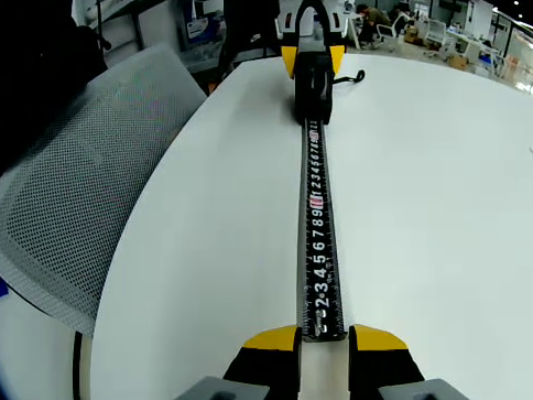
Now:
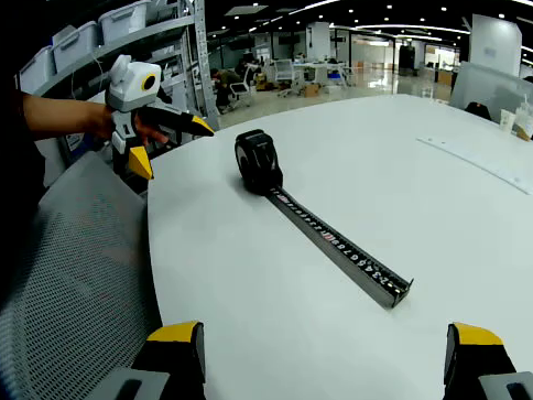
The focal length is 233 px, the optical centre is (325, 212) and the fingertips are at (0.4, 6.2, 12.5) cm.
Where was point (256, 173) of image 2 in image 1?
[301, 99]
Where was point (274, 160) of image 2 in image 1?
[326, 88]
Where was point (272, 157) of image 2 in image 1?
[323, 83]
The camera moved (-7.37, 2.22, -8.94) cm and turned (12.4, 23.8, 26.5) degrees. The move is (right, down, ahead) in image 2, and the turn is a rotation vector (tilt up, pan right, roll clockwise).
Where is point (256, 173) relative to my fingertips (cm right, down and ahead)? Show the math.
Match in image 1: (301, 99)
Lens distortion: small
Without the rotation = (301, 99) rotated by (-12.4, -23.8, -26.5) degrees = (157, 189)
Shift in x = 157 - 256 = -99 px
Pixels from centre = 157 - 325 = -168 px
Depth = (focal length * move right - pixels from centre * move ahead) / shift = (233 * (-7.37) - (-168) * (-8.94)) / (-99) = (-1717.21 - 1501.92) / (-99) = -3219.13 / (-99) = 32.5 cm
Right of the camera ≈ -10.1 cm
Down from the camera ≈ -5.6 cm
Offset = (right, down, depth) - fingertips = (-10.1, -5.6, 32.5) - (0.4, 6.2, 12.5) = (-10.5, -11.8, 20.0) cm
Between the fingers? no
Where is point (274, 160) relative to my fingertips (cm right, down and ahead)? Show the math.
Match in image 1: (326, 88)
Lens distortion: noticeable, but triangulation still works here
Without the rotation = (326, 88) rotated by (-12.4, -23.8, -26.5) degrees = (182, 170)
Shift in x = 182 - 274 = -92 px
Pixels from centre = 182 - 325 = -143 px
Depth = (focal length * move right - pixels from centre * move ahead) / shift = (233 * (-7.37) - (-143) * (-8.94)) / (-92) = (-1717.21 - 1278.42) / (-92) = -2995.63 / (-92) = 32.6 cm
Right of the camera ≈ -7.3 cm
Down from the camera ≈ -7.5 cm
Offset = (right, down, depth) - fingertips = (-7.3, -7.5, 32.6) - (0.4, 6.2, 12.5) = (-7.7, -13.7, 20.1) cm
Between the fingers? no
